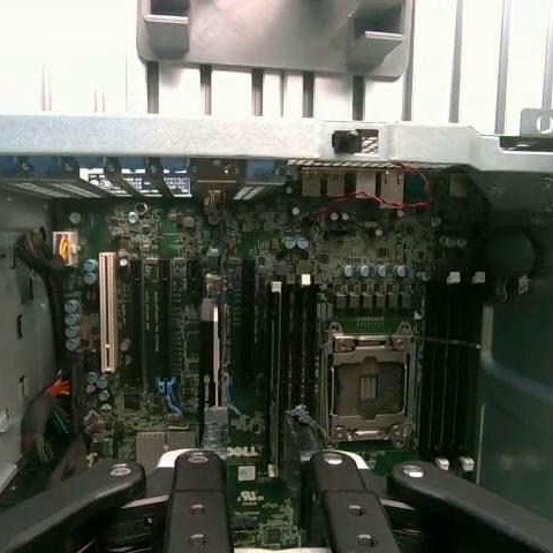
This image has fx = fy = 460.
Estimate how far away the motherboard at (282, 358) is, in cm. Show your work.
Physical size: about 26.9 cm
Edge pixels: (70, 378), (426, 345)
Size in pixels = sqrt((426 - 70)^2 + (378 - 345)^2) = 358 px
Depth = focal length * physical size / size in pixels = 460 * 26.9 / 358 = 34.6 cm
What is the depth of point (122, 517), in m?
0.091
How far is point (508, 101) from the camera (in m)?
0.365
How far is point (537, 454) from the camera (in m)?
0.299
